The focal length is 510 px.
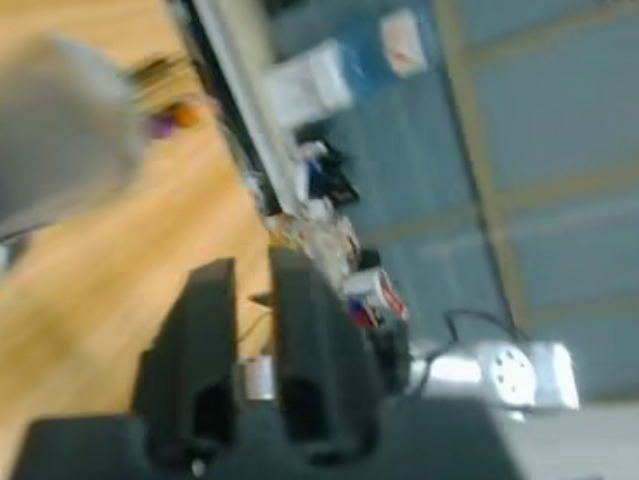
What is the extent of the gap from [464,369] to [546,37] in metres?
2.13

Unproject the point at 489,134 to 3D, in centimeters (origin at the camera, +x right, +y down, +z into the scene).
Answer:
(73.1, -45.2, 248.1)

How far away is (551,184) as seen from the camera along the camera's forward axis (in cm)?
251.2

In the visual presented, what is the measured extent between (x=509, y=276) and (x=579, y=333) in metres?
0.47

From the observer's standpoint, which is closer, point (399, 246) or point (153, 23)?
point (153, 23)

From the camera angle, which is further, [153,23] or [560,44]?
[560,44]

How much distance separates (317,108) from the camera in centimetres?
247.8

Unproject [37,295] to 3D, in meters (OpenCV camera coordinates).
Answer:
(-0.294, 0.056, 0.500)

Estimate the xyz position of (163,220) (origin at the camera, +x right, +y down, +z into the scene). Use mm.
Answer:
(-227, -29, 736)

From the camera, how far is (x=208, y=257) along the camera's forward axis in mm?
821

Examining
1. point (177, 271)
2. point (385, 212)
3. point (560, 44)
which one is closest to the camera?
point (177, 271)

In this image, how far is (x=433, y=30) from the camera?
2.36 meters

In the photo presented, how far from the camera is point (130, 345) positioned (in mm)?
608

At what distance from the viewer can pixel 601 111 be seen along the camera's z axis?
7.695 feet

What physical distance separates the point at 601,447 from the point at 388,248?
1429 millimetres

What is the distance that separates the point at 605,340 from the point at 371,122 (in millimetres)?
1591

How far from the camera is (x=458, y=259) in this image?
9.097 feet

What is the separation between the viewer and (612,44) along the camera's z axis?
2240mm

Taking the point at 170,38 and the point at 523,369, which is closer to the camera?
the point at 523,369

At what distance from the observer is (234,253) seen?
35.54 inches

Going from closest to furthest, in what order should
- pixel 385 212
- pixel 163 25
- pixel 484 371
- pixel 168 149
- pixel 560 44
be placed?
1. pixel 484 371
2. pixel 168 149
3. pixel 163 25
4. pixel 560 44
5. pixel 385 212

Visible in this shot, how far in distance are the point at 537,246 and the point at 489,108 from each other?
27.75 inches

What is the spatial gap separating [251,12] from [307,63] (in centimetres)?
32.3
